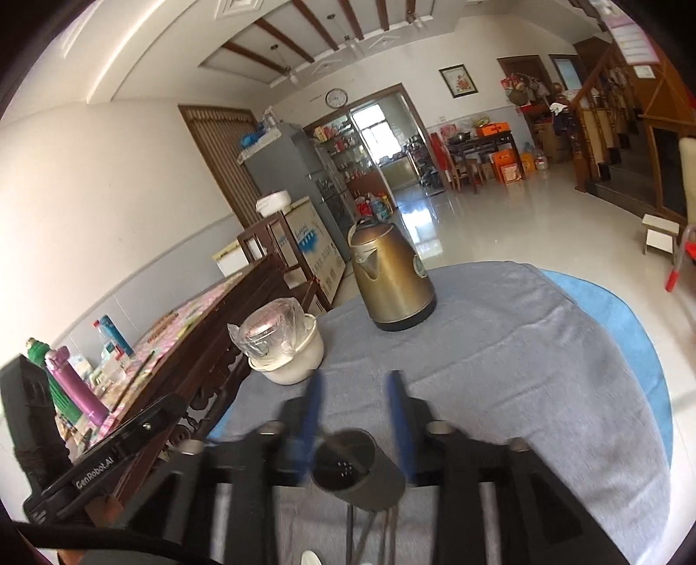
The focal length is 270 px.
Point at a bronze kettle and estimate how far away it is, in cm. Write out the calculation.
Pixel: (391, 282)
Edges: (366, 219), (412, 326)
Span in pixels = √((412 − 366)² + (326 − 219)²) = 116 px
Physical span ≈ 23.0 cm
Distance = focal length × physical span ÷ span in pixels = 270 × 23.0 ÷ 116 = 53.5 cm
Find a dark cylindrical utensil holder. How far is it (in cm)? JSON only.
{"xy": [356, 469], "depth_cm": 22.7}
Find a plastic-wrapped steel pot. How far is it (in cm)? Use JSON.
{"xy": [282, 347], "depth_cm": 49.8}
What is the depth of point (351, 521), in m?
0.252
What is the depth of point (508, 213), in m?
2.219
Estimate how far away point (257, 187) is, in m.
2.735
